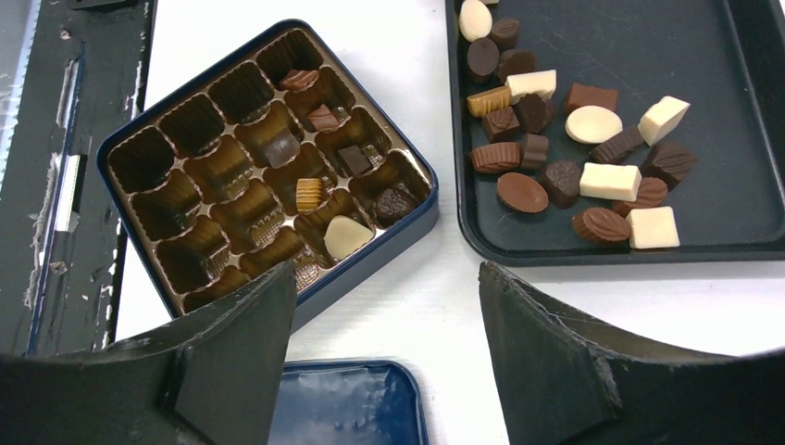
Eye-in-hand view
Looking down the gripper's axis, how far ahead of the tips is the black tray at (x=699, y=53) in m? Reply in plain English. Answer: The axial distance from the jaws to the black tray at (x=699, y=53) is 0.221 metres.
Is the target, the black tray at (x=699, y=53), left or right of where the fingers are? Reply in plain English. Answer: Measured against the claw, the black tray at (x=699, y=53) lies right.
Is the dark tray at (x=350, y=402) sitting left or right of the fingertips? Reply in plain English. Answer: In the photo, the dark tray at (x=350, y=402) is found to the left of the gripper.
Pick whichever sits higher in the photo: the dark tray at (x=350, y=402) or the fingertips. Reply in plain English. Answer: In the photo, the fingertips appear higher than the dark tray at (x=350, y=402).
